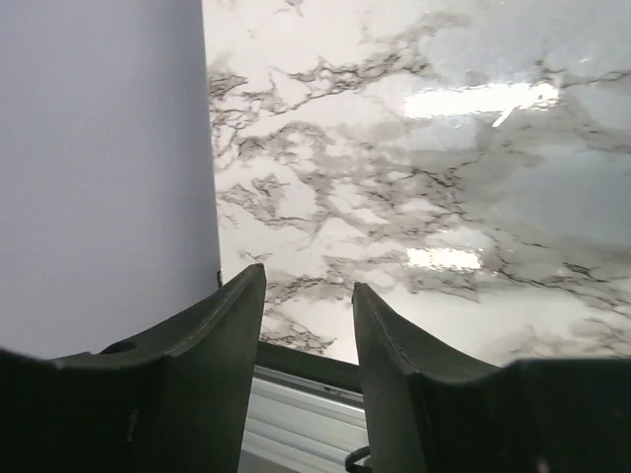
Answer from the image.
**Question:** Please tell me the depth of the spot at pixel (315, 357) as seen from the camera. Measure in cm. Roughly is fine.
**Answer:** Close to 34 centimeters.

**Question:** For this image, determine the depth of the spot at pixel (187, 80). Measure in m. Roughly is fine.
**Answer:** About 0.34 meters from the camera.

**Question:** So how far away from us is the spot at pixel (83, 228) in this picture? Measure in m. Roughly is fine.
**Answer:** The depth is 0.28 meters.

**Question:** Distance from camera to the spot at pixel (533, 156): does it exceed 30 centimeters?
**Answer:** no

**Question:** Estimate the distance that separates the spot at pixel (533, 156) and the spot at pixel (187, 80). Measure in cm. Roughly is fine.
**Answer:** Roughly 28 centimeters.

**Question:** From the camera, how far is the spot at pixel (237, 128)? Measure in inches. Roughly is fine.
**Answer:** It's about 13 inches away.

